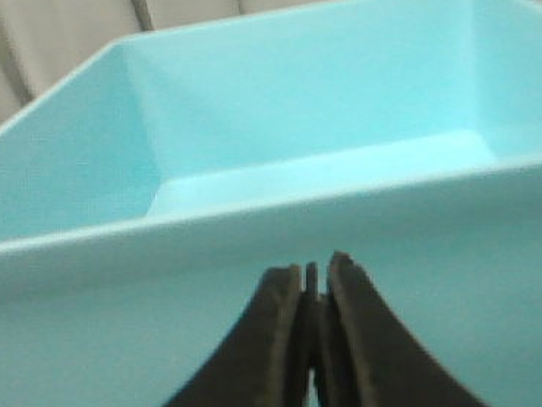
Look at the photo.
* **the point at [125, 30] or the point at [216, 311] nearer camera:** point at [216, 311]
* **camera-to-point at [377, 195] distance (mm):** 170
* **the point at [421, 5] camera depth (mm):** 447
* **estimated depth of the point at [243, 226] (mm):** 175
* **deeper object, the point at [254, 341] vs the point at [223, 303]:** point at [223, 303]
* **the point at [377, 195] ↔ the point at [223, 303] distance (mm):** 48
